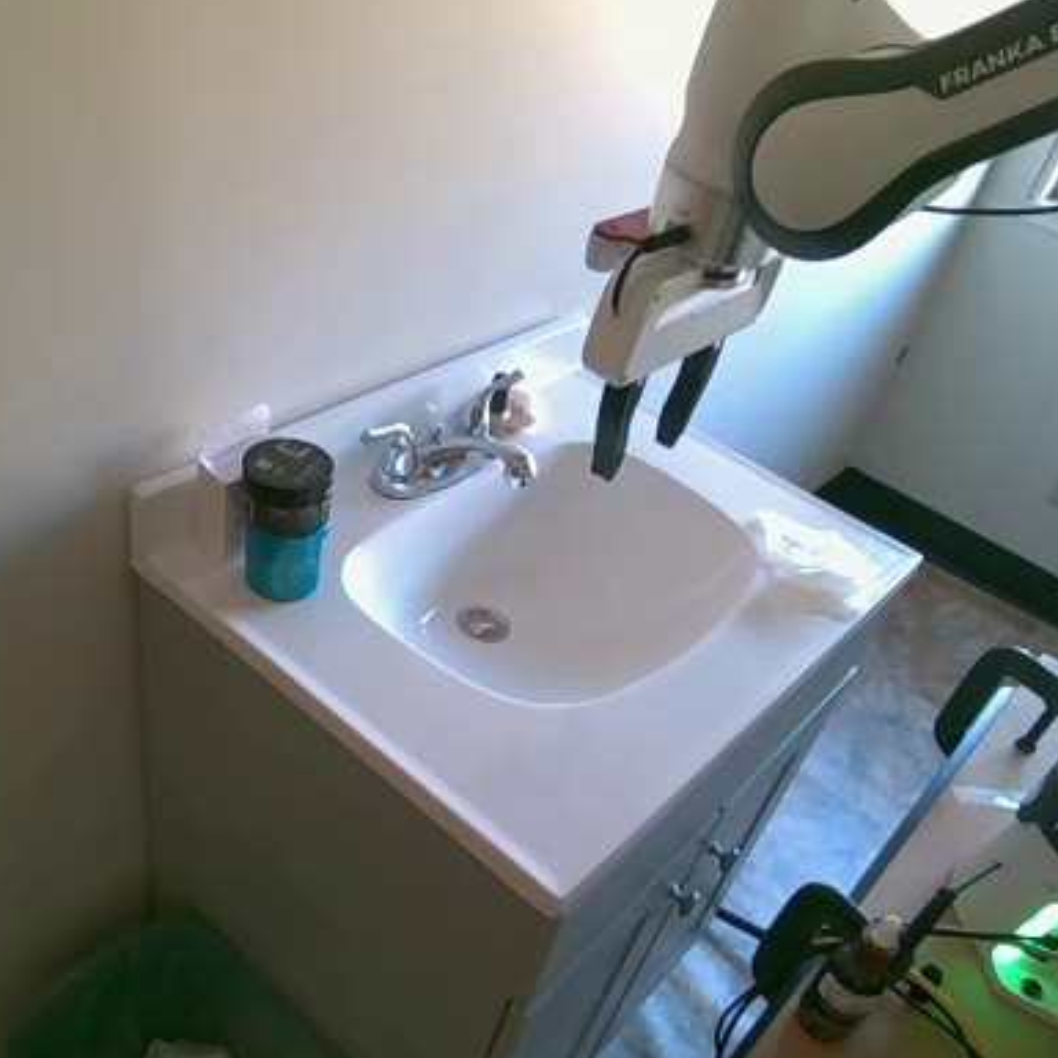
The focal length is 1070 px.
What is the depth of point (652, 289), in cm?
68.7
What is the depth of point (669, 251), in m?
0.699
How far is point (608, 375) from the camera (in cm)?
72.0
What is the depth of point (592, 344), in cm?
72.0
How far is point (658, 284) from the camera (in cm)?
68.8
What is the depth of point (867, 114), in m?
0.539
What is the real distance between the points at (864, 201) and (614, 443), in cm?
26.7
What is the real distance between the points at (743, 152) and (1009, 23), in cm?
13.3
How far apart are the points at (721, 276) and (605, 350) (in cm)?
9.7
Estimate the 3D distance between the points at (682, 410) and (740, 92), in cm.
25.7
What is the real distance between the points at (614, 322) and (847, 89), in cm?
19.6
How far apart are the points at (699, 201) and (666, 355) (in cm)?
10.3
